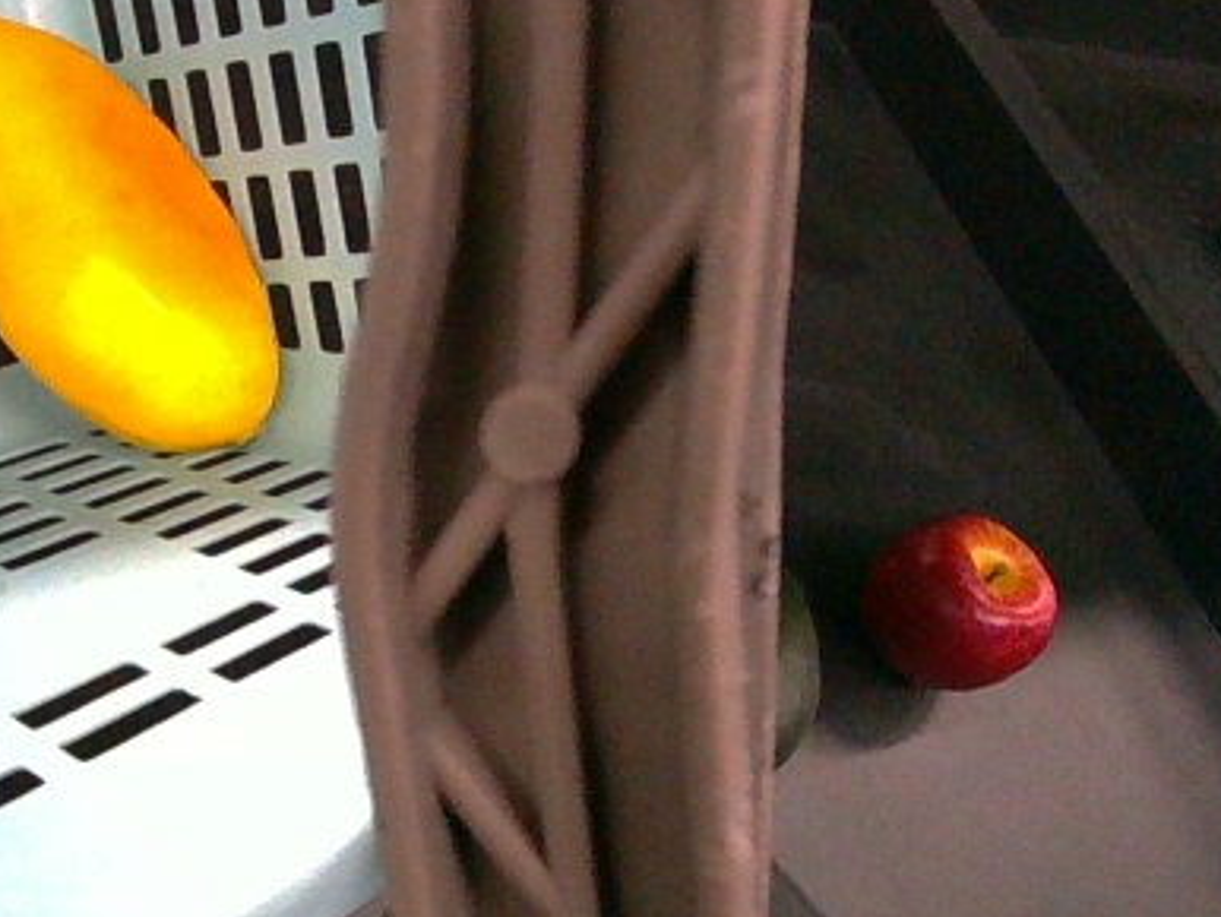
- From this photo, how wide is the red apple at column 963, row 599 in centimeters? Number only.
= 8.0
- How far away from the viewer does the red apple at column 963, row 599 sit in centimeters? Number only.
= 55.0
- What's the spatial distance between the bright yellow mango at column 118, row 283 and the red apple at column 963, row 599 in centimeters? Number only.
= 40.7
